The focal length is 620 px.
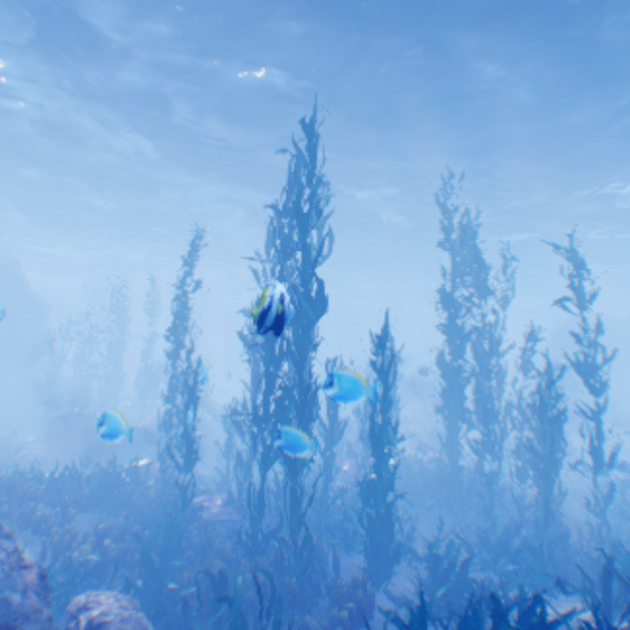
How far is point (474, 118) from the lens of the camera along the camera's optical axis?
20.6 m

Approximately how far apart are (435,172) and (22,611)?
77.5 feet

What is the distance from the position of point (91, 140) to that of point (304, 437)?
21149 millimetres

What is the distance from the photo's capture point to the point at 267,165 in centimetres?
2661

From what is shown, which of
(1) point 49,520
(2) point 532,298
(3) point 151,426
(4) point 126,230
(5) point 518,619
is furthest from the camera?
(2) point 532,298

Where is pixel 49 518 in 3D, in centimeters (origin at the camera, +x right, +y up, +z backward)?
(-542, -406, -1311)

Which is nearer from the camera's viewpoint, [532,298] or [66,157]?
[66,157]

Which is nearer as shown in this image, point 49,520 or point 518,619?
point 518,619

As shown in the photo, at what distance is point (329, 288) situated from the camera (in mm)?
65696

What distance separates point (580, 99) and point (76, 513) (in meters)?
18.0

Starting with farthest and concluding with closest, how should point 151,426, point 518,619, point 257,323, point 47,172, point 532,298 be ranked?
point 532,298
point 47,172
point 151,426
point 518,619
point 257,323

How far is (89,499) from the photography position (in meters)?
14.4

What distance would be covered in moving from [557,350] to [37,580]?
3967 centimetres

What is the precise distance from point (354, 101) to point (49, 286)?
68.7 m

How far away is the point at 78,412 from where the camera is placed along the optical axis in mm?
22425

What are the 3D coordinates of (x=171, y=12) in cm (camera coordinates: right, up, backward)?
(-369, 779, -1504)

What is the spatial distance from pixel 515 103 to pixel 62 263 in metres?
49.7

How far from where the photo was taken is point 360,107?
66.0 ft

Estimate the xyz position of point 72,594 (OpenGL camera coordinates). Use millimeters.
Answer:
(-4103, -4631, -11012)

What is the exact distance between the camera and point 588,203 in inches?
1174

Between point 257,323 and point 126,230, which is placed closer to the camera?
point 257,323

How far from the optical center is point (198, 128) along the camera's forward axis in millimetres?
22769

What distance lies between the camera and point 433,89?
61.0ft
